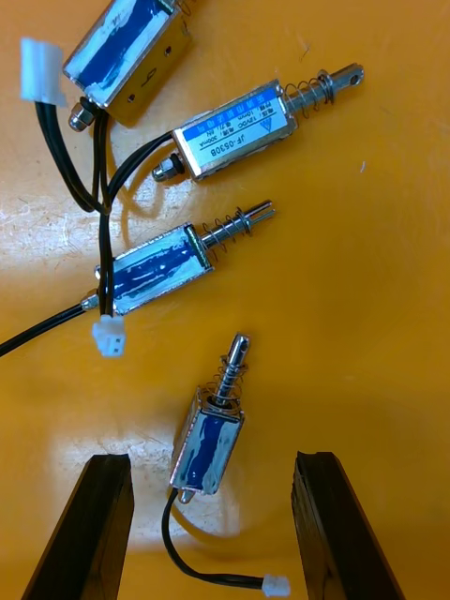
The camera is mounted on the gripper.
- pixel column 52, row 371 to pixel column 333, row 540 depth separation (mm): 54
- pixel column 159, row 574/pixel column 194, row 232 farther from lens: pixel column 159, row 574
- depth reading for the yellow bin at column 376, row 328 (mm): 122
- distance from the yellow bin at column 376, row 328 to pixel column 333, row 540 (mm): 69
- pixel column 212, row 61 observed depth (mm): 104
